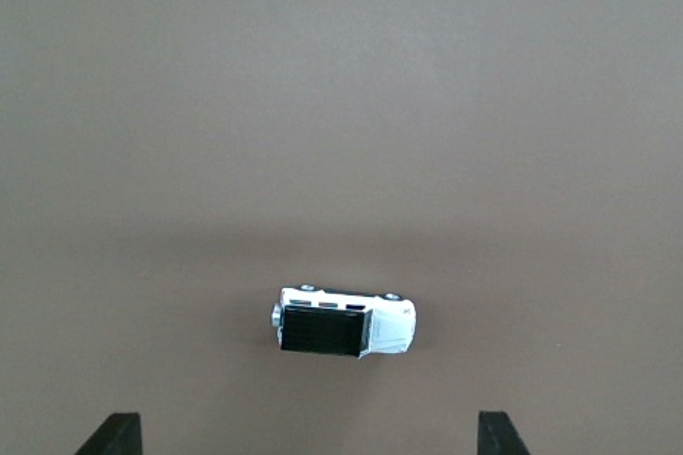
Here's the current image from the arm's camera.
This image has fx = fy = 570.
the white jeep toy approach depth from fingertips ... 33.0 cm
